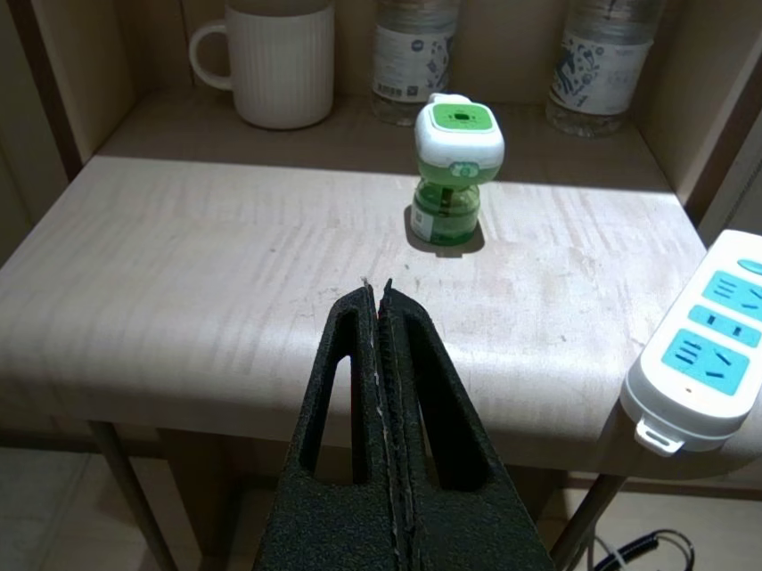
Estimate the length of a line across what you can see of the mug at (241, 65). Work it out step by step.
Real span ≈ 12.4 cm
Edge pixels: (191, 65), (333, 65)
Apparent span = 333 - 191 = 142 px
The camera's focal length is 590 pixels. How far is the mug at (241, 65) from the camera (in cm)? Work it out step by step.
Depth = focal length * real span / apparent span = 590 * 12.4 / 142 = 51.5 cm
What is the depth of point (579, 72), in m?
0.474
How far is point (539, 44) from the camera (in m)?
0.526
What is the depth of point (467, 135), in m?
0.343
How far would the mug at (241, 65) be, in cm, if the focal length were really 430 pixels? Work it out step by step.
Depth = focal length * real span / apparent span = 430 * 12.4 / 142 = 37.5 cm
